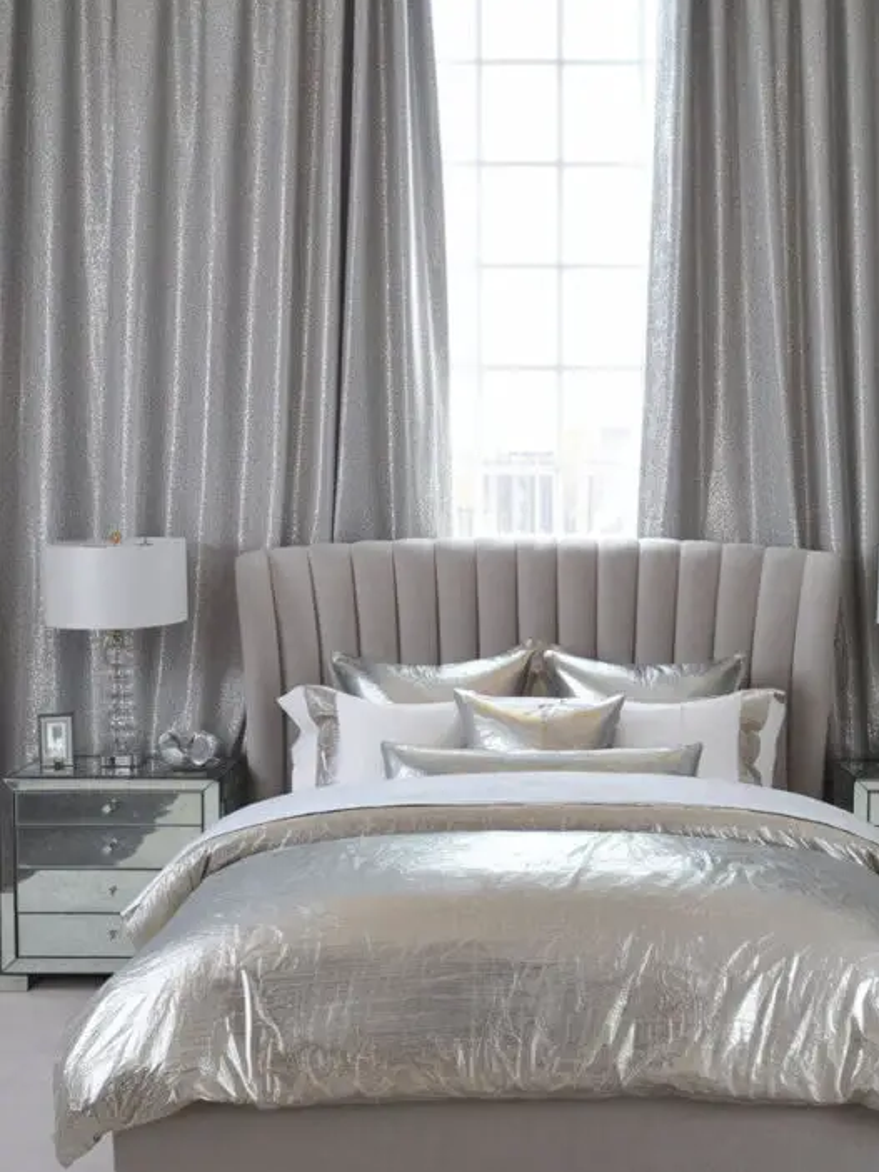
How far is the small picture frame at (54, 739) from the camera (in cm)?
482.8
